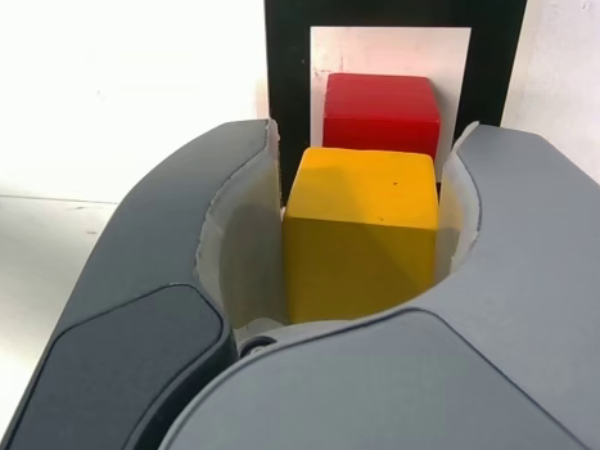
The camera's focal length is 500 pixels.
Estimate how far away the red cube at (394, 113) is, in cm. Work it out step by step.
Real size ≈ 3.9 cm
Endpoints: (325, 106), (439, 119)
Size in the image = √((439 − 325)² + (119 − 106)²) = 115 px
Depth = focal length × real size / size in the image = 500 × 3.9 / 115 = 17.0 cm
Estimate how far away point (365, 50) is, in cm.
19.9
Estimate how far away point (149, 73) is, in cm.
21.7
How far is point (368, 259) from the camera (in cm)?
12.3
